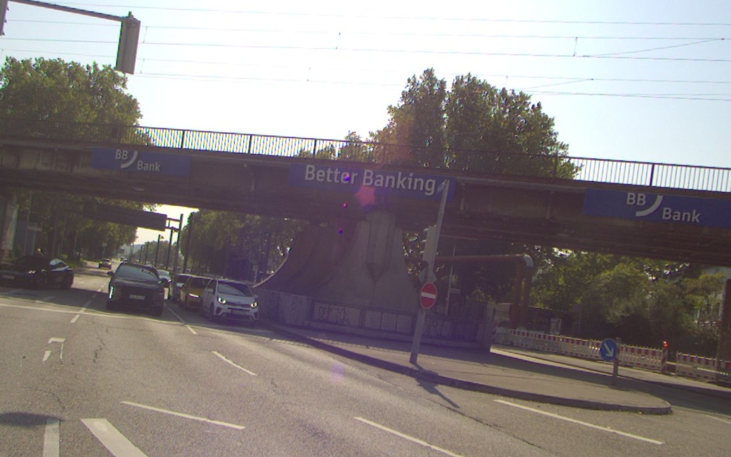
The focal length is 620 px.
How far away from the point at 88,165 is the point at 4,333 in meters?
19.7

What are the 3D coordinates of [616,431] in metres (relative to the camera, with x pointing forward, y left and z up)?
(9.62, -3.90, -3.05)

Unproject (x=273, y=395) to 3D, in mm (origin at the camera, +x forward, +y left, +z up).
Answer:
(8577, 1312, -2282)

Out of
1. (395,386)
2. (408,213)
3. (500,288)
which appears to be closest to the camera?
(395,386)

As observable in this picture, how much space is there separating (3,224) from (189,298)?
56.2 ft

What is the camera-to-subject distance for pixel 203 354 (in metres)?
12.1

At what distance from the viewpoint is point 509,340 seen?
39700 millimetres

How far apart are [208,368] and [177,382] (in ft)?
5.87

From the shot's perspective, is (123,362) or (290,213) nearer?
(123,362)

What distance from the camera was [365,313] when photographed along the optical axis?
24550mm

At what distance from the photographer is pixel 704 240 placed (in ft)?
79.7

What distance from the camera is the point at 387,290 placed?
2505 cm

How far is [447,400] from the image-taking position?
10.6 meters

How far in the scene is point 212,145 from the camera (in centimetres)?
2640

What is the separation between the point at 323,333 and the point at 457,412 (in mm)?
10978

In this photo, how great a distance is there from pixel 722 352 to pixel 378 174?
18275 mm

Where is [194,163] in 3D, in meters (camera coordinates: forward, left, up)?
(27.18, 7.52, 2.75)

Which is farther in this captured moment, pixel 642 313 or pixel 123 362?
pixel 642 313

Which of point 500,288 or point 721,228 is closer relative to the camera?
point 721,228

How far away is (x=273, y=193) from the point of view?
2651cm

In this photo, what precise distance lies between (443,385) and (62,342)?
24.4 feet

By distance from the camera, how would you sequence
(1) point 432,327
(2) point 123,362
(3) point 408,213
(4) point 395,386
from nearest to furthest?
(2) point 123,362
(4) point 395,386
(1) point 432,327
(3) point 408,213

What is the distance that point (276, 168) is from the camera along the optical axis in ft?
84.4
